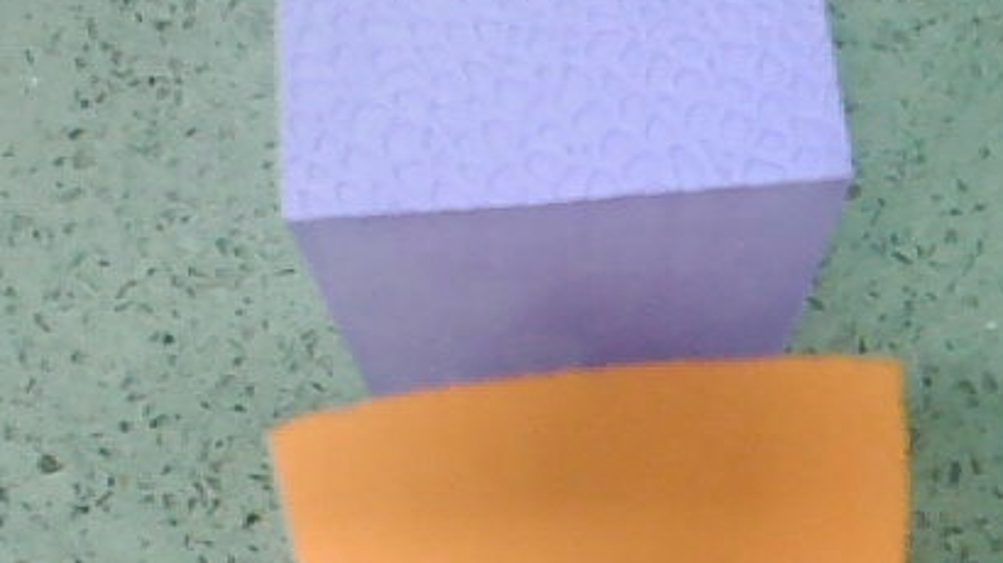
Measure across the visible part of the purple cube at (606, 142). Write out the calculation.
Real span ~ 5.9 cm
Edge pixels: (284, 150), (847, 137)
Span in the image = sqrt((847 - 284)**2 + (150 - 137)**2) = 563 px
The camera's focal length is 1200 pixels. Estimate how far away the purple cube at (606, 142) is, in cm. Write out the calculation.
Depth = focal length * real span / span in the image = 1200 * 5.9 / 563 = 12.6 cm
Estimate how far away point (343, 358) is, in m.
0.18
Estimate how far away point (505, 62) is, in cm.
12.9
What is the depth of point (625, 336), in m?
0.16
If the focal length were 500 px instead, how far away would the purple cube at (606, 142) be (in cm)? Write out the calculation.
Depth = focal length * real span / span in the image = 500 * 5.9 / 563 = 5.2 cm
